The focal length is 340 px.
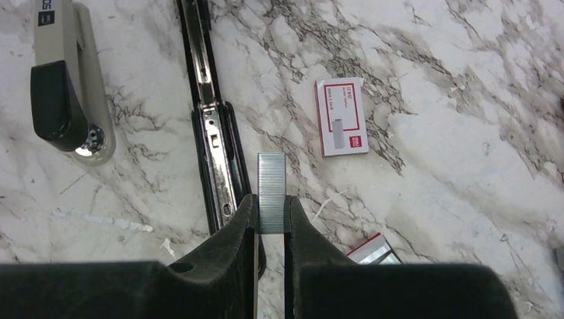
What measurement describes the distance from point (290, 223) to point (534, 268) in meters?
0.286

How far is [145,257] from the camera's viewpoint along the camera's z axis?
0.283 metres

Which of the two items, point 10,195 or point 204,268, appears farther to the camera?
point 10,195

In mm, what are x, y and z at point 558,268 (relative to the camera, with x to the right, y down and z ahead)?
(238, 93, 282)

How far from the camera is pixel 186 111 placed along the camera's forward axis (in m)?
0.304

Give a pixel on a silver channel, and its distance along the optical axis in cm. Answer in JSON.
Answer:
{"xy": [206, 89], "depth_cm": 27.8}

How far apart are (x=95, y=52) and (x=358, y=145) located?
253 millimetres

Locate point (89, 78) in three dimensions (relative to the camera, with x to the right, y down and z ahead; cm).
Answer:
(-16.9, -7.2, 29.8)

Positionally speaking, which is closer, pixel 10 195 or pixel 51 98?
pixel 51 98

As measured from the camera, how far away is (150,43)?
12.38 inches

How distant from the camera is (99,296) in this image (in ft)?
0.105

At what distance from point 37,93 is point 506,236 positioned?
1.286 feet

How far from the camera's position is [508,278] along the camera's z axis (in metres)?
0.281

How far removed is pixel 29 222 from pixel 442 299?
346 mm

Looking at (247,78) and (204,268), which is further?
(247,78)

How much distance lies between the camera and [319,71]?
31.1 centimetres

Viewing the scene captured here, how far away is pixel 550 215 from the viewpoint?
0.951 feet

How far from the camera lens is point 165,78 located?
1.013ft
